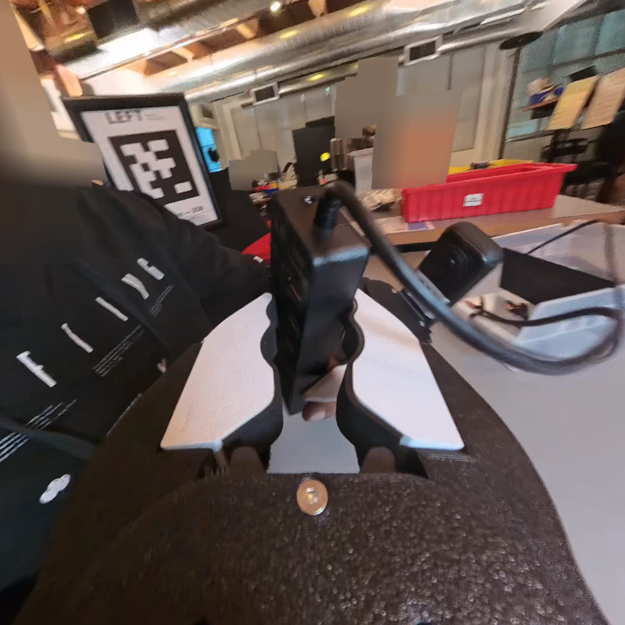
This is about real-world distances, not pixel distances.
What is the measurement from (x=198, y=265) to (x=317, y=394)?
33.6cm

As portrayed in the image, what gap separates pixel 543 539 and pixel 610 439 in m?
0.30

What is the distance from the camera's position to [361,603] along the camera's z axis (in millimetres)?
38

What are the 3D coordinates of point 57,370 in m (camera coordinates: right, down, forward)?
(-0.214, 0.049, 0.220)

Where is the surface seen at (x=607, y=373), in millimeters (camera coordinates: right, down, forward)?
(333, 69, 296)

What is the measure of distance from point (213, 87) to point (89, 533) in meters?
6.83

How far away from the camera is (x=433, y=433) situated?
64 millimetres

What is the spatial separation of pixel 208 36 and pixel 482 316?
219.62 inches

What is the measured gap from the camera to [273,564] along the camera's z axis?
0.04m

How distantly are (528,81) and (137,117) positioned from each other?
6.75 m

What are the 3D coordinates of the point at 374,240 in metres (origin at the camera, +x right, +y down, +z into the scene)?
(0.018, -0.021, 0.077)

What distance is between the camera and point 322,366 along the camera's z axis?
0.15 meters

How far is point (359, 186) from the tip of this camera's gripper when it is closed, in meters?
1.47

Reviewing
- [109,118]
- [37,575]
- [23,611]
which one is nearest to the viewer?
[23,611]

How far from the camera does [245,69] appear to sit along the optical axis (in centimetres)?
468.7

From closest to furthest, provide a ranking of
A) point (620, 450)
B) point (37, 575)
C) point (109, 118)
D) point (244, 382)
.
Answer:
point (244, 382) < point (37, 575) < point (620, 450) < point (109, 118)

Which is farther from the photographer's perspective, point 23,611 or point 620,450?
point 620,450

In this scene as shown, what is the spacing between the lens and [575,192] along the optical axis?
9.467ft

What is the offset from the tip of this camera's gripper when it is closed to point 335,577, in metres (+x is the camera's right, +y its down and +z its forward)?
(0.004, 0.049, -0.104)

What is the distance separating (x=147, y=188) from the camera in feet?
2.04

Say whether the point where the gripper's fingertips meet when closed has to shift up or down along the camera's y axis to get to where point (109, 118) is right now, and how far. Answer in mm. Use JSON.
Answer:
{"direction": "up", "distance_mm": 397}

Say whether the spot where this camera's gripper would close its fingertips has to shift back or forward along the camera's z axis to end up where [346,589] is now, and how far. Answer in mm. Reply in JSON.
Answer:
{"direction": "back", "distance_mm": 105}

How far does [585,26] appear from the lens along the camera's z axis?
412.7 cm

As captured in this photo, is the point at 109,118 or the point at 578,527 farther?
the point at 109,118

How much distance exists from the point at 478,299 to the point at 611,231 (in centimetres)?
21.1

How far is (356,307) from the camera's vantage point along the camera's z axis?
114 millimetres

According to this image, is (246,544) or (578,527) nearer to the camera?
(246,544)
